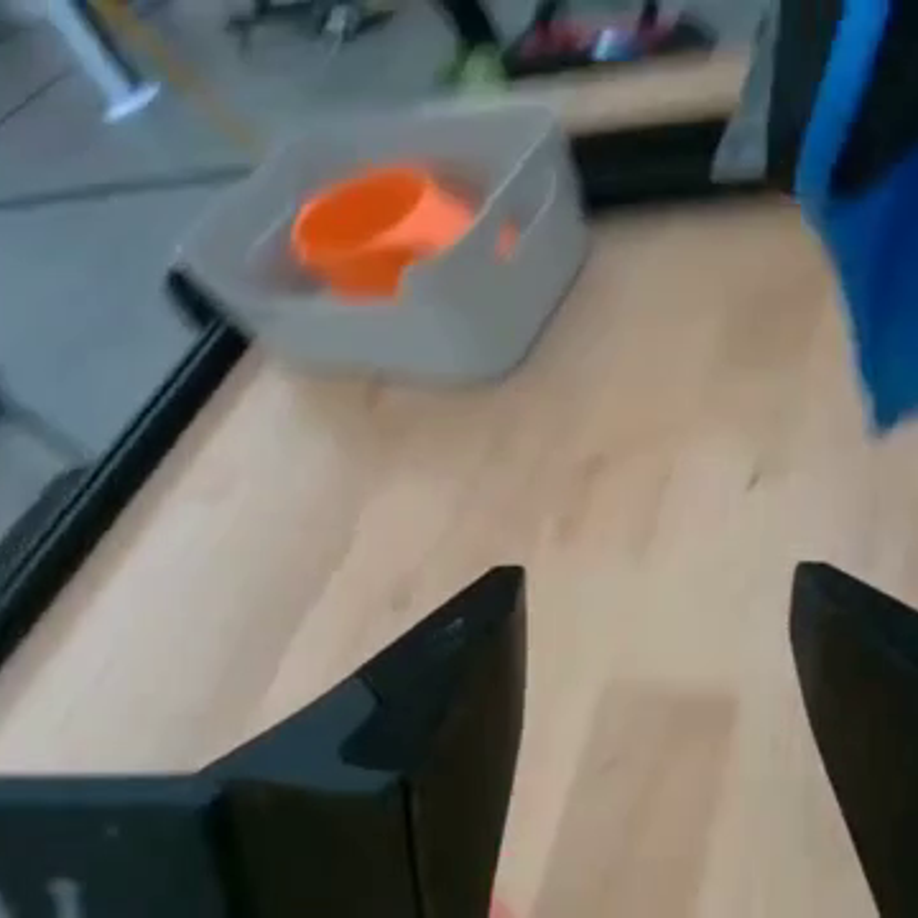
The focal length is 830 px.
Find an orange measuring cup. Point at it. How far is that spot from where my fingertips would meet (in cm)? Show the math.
Where the fingertips would meet: at (659, 611), depth ≈ 11.0 cm
Orange measuring cup: at (386, 218), depth ≈ 46.7 cm
Forward = object depth − fingertip depth = 46.7 − 11.0 = 35.7 cm
Right of the fingertips ≈ -12.1 cm
Down from the fingertips ≈ -16.0 cm
Total distance = √(forward² + right² + down²) = √(35.7² + (-12.1)² + (-16.0)²) = 40.9 cm
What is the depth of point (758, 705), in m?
0.266
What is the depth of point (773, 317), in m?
0.381
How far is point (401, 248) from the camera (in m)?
0.431
